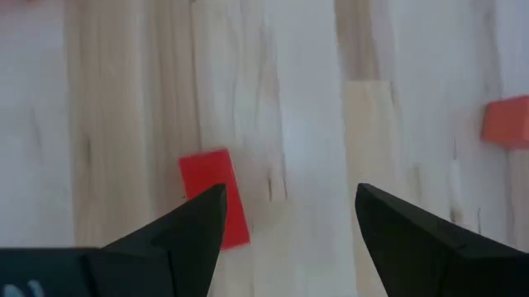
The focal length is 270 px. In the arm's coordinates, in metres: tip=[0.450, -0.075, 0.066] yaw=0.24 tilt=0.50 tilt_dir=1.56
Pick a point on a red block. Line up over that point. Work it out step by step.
Red block: at (204, 171)
Where the gripper would land: (270, 190)
Offset right in the image: about -0.041 m
Offset up in the image: about 0.012 m
Image right, in the arm's axes = (cos(yaw), sin(yaw)) = (cos(0.24), sin(0.24)) = (0.971, 0.238)
Image up, in the arm's axes = (-sin(yaw), cos(yaw)) = (-0.238, 0.971)
Move = offset right * image right + offset up * image up = -0.041 * (0.971, 0.238) + 0.012 * (-0.238, 0.971) = (-0.043, 0.002) m
Target = tip + move = (0.450, -0.075) + (-0.043, 0.002) = (0.407, -0.073) m
Distance to move = sqrt((-0.043)^2 + 0.002^2) = 0.043 m
Already lined up (within 0.02 m)? 0.043 >= 0.02, so no
